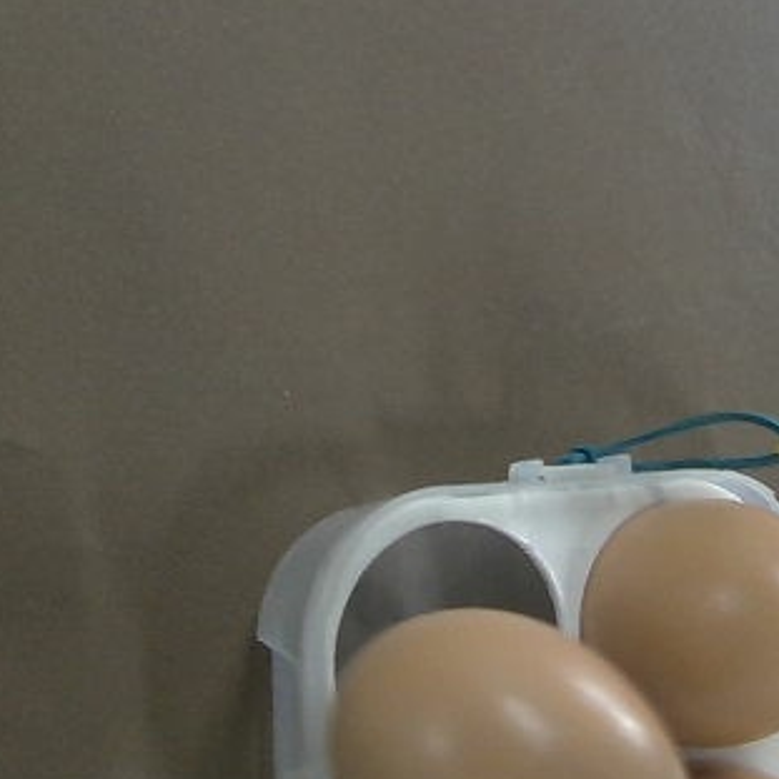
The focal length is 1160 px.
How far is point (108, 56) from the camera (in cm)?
22.0
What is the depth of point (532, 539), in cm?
21.1
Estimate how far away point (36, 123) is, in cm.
21.0
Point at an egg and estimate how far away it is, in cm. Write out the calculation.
Location: (484, 732)
Opposite edges: (331, 730), (665, 730)
Span in pixels = 665 - 331 = 334 px
True span ≈ 4.7 cm
Depth = focal length · true span / span in pixels = 1160 · 4.7 / 334 = 16.3 cm
